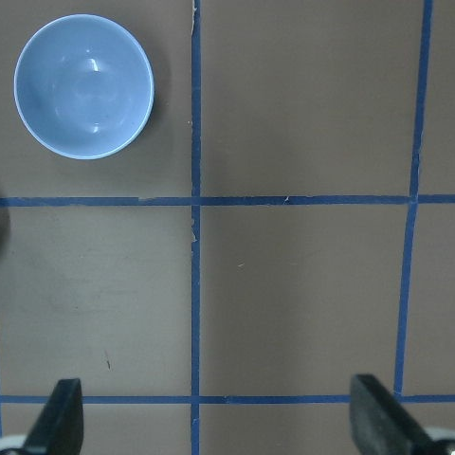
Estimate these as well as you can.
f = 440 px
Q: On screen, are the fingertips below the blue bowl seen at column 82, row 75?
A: yes
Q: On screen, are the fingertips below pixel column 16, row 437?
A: no
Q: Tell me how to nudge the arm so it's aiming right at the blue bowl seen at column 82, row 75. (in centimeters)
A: 12 centimeters left; 18 centimeters up
